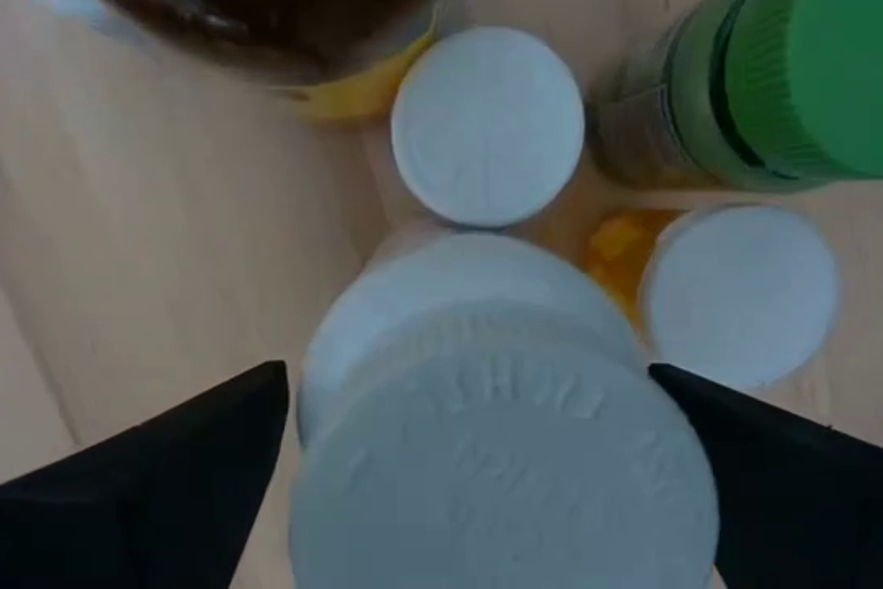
Suppose wrapping paper unrolled sideways across the frame reached the white-capped bottle @ x=507, y=476 first and the green cap @ x=834, y=82 second. Which edge, left or right, did it start at? Left.
With y growing downward, would a filter keeping objects whose y is greater than the y of the green cap @ x=834, y=82 keep the white-capped bottle @ x=507, y=476? Yes.
Placing a thin print of this photo face down on a lightbox and looking down through the paper, which side would the green cap @ x=834, y=82 appear on: right or left? Left.
